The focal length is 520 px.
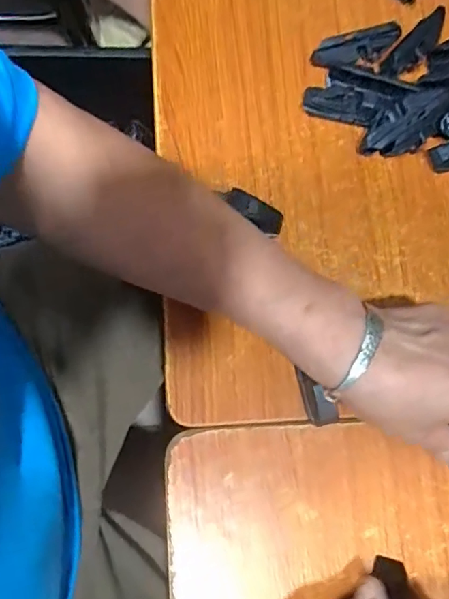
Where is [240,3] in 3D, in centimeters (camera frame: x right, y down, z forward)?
(1.3, -24.8, 45.3)

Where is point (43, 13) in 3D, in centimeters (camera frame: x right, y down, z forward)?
(-29.4, -46.2, 86.5)

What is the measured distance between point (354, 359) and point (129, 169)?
156mm

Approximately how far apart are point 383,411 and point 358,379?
0.023 metres

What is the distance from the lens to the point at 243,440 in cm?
34.0

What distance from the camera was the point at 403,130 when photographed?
399mm

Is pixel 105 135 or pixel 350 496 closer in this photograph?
pixel 105 135

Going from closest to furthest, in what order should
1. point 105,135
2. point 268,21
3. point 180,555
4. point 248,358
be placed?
point 105,135 < point 180,555 < point 248,358 < point 268,21

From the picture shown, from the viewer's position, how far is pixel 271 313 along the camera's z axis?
11.06 inches

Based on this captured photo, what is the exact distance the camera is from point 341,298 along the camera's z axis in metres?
0.290

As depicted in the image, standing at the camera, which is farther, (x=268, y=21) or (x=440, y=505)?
(x=268, y=21)

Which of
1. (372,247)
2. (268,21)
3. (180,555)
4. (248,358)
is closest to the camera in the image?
(180,555)

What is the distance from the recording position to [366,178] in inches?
16.14

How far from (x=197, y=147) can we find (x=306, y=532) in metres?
0.288

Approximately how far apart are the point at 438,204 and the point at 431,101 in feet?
0.254

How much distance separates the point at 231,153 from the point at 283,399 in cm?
19.0

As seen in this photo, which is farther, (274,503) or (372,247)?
(372,247)

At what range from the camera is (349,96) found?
16.08 inches

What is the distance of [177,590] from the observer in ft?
1.016

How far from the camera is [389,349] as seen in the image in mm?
286

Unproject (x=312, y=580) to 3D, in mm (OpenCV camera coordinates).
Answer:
(56, 180, 321)

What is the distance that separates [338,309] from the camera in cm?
28.6

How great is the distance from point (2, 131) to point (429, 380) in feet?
0.826
